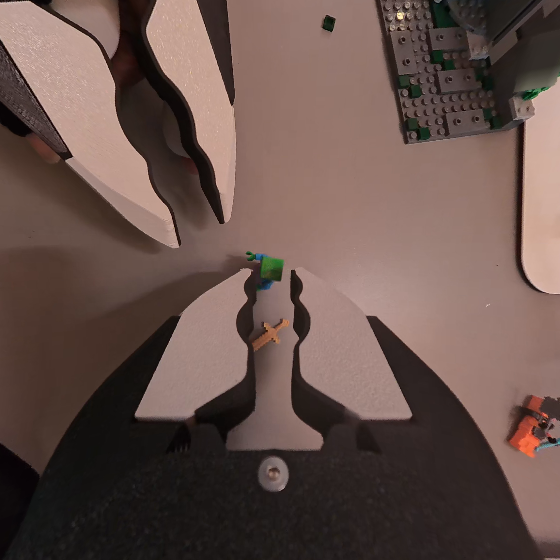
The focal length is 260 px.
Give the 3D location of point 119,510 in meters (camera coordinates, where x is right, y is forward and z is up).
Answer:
(-0.027, 0.043, -0.039)

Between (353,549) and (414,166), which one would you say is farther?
(414,166)

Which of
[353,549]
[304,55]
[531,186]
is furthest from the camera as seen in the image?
[531,186]

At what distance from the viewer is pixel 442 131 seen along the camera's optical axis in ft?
0.678

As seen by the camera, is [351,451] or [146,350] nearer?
[351,451]

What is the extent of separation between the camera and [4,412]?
0.491ft

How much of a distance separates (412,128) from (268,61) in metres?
0.115

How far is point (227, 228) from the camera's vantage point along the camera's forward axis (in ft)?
0.590

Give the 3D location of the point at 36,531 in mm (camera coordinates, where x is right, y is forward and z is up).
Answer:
(-42, 43, -44)

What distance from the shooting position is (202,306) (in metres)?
0.098

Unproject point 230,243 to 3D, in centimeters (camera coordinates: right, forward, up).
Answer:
(-3.4, 18.0, 2.5)

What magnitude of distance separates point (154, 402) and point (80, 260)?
0.142 meters

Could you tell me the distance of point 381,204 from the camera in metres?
0.201

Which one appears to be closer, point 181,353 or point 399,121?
point 181,353

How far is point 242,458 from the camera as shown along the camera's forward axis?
5.0cm

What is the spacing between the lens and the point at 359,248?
196mm

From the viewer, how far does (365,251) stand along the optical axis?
197mm

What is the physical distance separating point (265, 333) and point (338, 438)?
126 millimetres

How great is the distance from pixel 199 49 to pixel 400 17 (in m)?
0.183

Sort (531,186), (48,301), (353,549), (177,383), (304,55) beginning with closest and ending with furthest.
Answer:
1. (353,549)
2. (177,383)
3. (48,301)
4. (304,55)
5. (531,186)

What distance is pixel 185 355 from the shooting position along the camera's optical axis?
0.254 ft

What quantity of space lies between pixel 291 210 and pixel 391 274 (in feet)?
0.290

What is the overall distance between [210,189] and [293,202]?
2.77 inches
